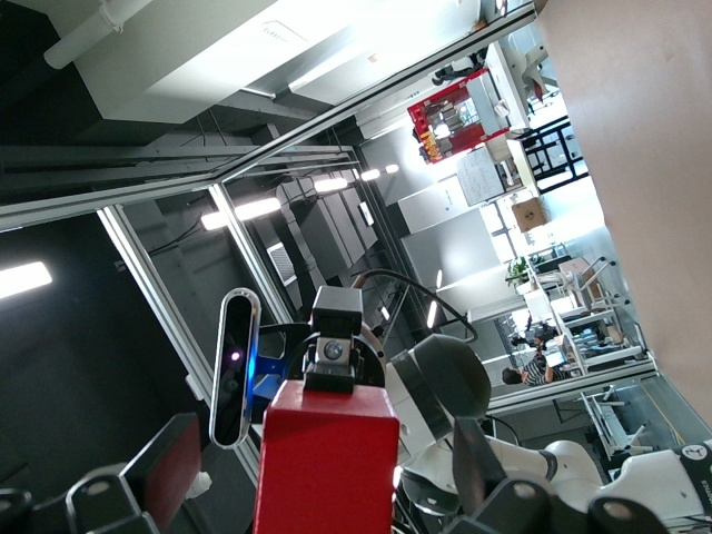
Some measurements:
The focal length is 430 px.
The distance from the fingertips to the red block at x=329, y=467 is 1.5 centimetres.
